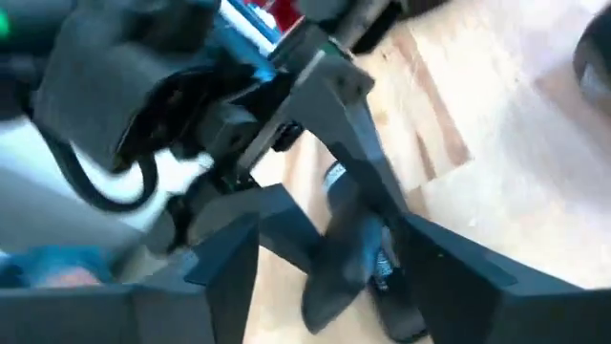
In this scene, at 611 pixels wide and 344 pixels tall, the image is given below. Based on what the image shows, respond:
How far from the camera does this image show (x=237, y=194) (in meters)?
0.149

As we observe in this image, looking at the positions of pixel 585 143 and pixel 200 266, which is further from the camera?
pixel 585 143

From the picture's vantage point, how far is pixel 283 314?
21.3cm

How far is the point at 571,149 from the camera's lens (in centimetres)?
14.0

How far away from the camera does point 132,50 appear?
9.4 centimetres

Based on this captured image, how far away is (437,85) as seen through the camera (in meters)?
0.232

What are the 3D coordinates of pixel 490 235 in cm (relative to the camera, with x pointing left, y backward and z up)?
(-8.6, -14.4, -3.0)

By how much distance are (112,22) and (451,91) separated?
8.06 inches

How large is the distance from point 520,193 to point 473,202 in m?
0.022

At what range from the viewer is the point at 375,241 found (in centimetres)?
10.9

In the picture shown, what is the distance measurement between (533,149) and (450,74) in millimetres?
98

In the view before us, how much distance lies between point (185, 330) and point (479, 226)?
14.3 cm

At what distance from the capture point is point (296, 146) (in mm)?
345

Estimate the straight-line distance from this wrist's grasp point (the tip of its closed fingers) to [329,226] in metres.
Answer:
0.036

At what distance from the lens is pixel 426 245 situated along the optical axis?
8.4 centimetres

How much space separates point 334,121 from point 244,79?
0.040 metres

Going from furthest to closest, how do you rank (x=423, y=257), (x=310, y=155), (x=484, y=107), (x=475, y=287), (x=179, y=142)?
1. (x=310, y=155)
2. (x=484, y=107)
3. (x=179, y=142)
4. (x=423, y=257)
5. (x=475, y=287)

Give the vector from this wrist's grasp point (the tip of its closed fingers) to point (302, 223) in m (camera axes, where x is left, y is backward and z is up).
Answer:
(0.012, -0.051, -0.008)

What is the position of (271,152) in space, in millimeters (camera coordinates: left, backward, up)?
(41, -387, 24)

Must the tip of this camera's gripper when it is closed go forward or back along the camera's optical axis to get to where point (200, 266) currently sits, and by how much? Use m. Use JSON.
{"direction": "back", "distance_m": 0.042}

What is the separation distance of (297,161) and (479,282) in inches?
10.52

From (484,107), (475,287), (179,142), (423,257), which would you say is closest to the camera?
(475,287)

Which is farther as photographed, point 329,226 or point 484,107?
point 484,107

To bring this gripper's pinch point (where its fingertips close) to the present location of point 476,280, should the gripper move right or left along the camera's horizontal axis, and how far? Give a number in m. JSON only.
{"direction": "right", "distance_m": 0.025}

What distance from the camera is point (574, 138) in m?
0.142

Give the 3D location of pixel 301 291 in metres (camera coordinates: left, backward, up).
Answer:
(0.003, -0.214, -0.082)

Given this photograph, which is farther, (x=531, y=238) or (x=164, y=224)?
(x=164, y=224)
